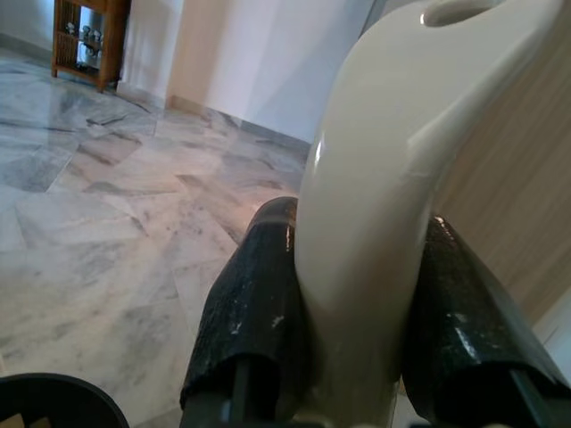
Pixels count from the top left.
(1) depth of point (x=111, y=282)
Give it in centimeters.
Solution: 104.3cm
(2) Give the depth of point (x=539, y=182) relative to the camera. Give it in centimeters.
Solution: 75.9cm
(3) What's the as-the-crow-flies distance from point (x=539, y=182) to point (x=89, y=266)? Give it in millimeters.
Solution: 1177mm
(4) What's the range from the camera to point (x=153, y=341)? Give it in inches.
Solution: 36.3in
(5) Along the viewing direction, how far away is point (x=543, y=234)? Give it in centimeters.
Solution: 79.5cm
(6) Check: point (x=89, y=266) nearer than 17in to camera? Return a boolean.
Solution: False
